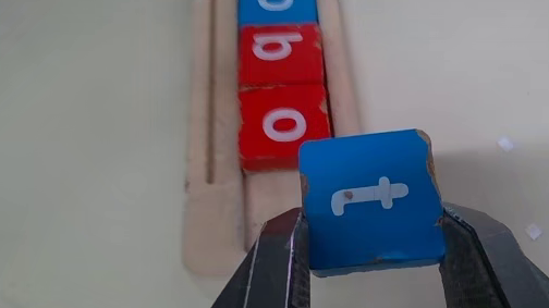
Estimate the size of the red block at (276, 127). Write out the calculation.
Real size ≈ 3.1 cm
Opposite edges: (240, 130), (329, 124)
Apparent size = √((329 − 240)² + (130 − 124)²) = 89 px
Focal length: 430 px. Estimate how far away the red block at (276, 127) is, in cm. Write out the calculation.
Distance = focal length × real size ÷ apparent size = 430 × 3.1 ÷ 89 = 15.0 cm
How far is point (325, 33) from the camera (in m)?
0.176
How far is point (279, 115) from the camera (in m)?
0.151
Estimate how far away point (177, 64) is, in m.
0.171
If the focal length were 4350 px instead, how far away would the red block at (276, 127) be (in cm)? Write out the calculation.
Distance = focal length × real size ÷ apparent size = 4350 × 3.1 ÷ 89 = 151.5 cm
